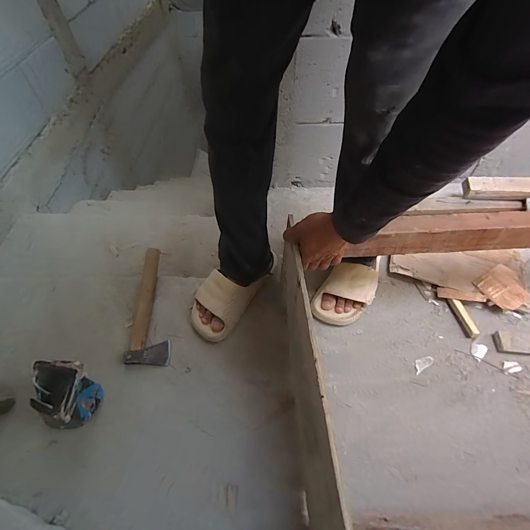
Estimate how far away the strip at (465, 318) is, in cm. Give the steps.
Endpoints: (452, 299), (475, 338)
Real size: about 11.1 cm
Size in pixels = sqrt((475 - 452)^2 + (338 - 299)^2) = 45 px
Focal length: about 300 px
Depth = focal length * real size / size in pixels = 300 * 11.1 / 45 = 74.0 cm
